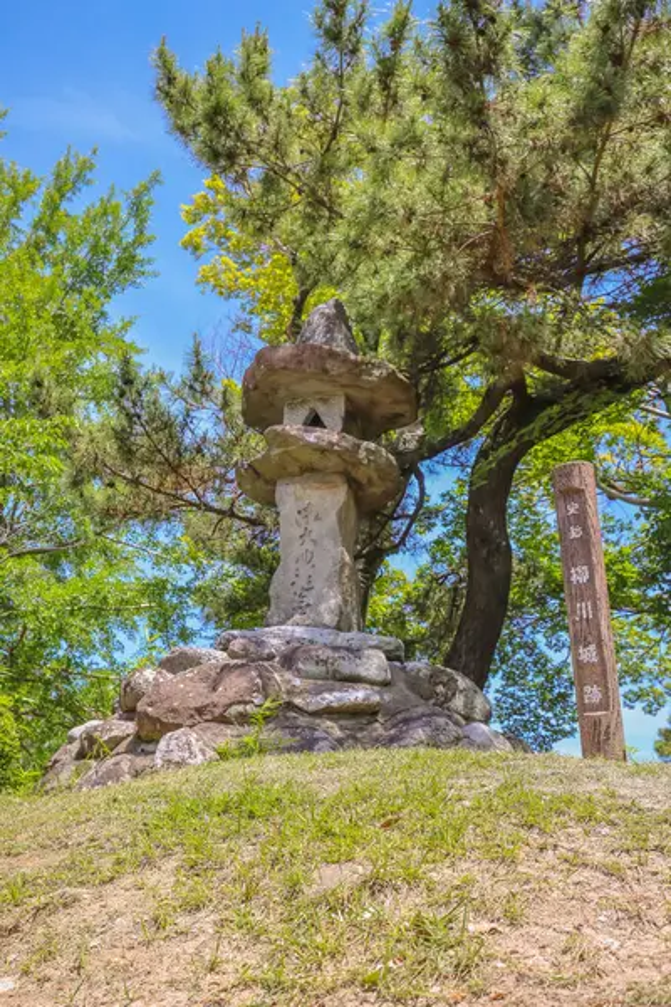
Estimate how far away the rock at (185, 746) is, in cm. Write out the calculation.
Opposite edges: (153, 757), (216, 753)
Actual size ≈ 38.0 cm
Size in pixels = sqrt((216 - 153)^2 + (757 - 753)^2) = 63 px
Focal length ≈ 940 px
Depth = focal length * actual size / size in pixels = 940 * 38.0 / 63 = 567.0 cm
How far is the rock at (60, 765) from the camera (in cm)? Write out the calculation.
Opposite edges: (77, 740), (49, 790)
Actual size ≈ 40.8 cm
Size in pixels = sqrt((77 - 49)^2 + (790 - 740)^2) = 57 px
Depth = focal length * actual size / size in pixels = 940 * 40.8 / 57 = 672.8 cm
